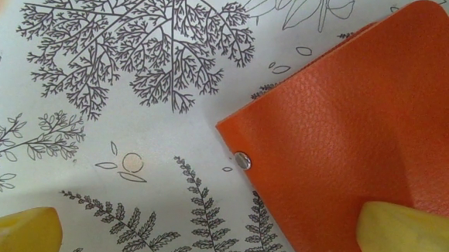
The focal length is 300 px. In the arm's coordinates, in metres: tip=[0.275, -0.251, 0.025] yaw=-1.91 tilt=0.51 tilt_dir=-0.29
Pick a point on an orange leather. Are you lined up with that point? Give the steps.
Orange leather: at (341, 148)
Spot straight below the gripper: (210, 209)
Error right in the picture ≈ 0.041 m
Error up in the picture ≈ 0.022 m
Picture right, in the arm's axes = (cos(yaw), sin(yaw)) = (cos(-1.91), sin(-1.91)) = (-0.333, -0.943)
Picture up, in the arm's axes = (-sin(yaw), cos(yaw)) = (0.943, -0.333)
Move = error right × picture right + error up × picture up = 0.041 × (-0.333, -0.943) + 0.022 × (0.943, -0.333) = (0.007, -0.046) m
Goal = tip + move = (0.275, -0.251) + (0.007, -0.046) = (0.282, -0.297) m
Distance to move = √(0.007² + (-0.046)²) = 0.047 m
Lined up (within 0.02 m)? 0.047 ≥ 0.02, so no
